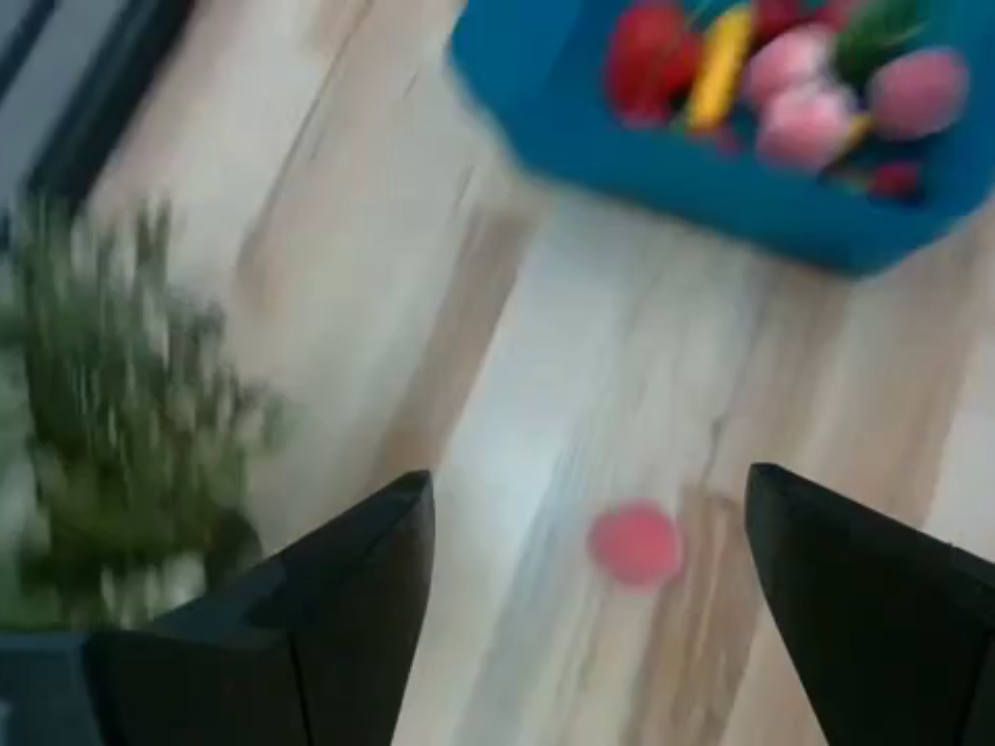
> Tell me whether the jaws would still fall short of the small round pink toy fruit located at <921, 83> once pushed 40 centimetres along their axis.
No
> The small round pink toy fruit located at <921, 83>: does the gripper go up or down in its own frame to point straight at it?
up
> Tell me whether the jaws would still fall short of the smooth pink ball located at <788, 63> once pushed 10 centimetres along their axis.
Yes
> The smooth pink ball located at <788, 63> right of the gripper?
Yes
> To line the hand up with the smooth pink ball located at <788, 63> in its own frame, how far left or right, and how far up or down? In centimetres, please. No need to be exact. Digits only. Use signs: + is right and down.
[9, -8]
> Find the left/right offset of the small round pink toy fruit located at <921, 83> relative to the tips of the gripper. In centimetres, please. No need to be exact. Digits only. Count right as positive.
14
